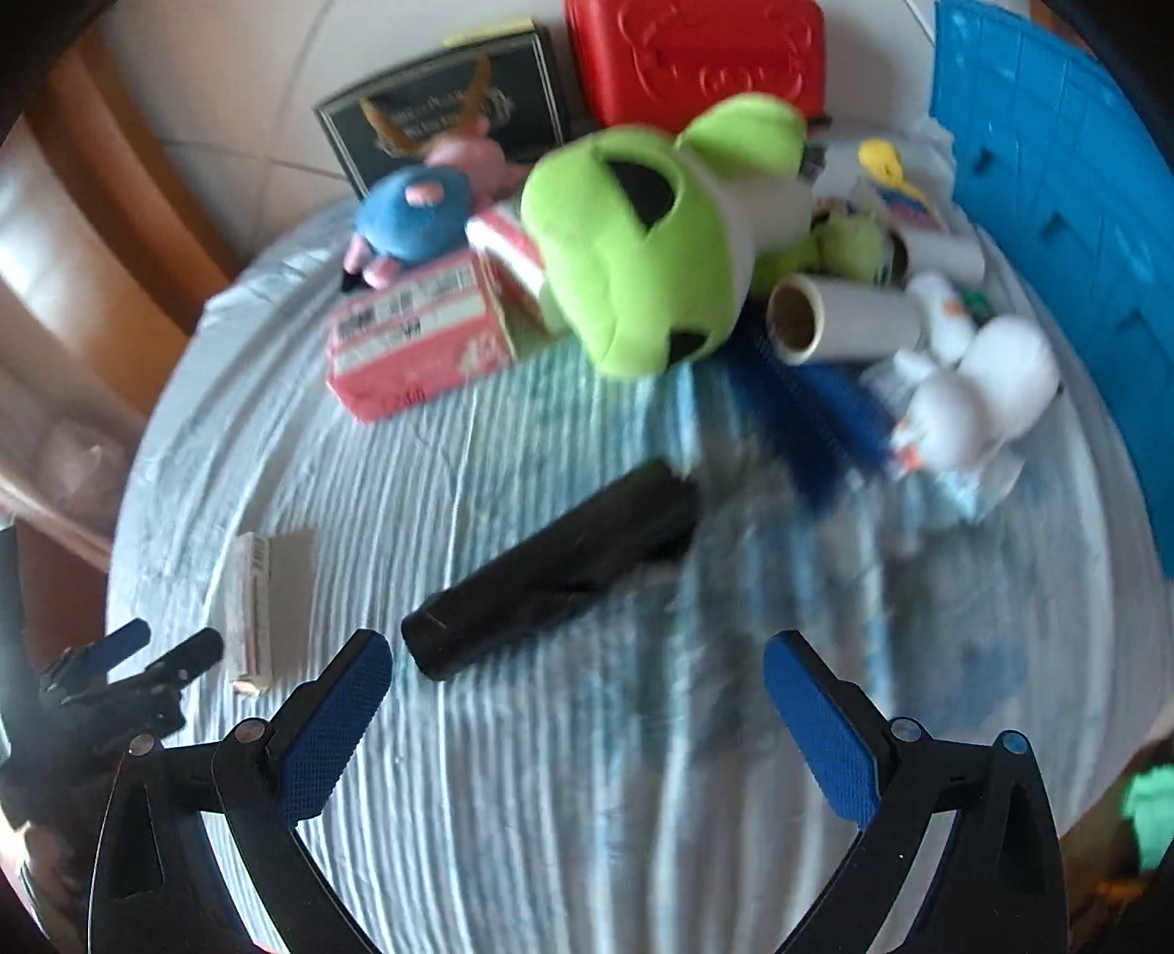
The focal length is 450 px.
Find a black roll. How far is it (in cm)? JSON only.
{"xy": [551, 562], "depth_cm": 18.8}
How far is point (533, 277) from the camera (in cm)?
24.3
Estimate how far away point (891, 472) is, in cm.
19.7
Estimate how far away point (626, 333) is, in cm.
19.5
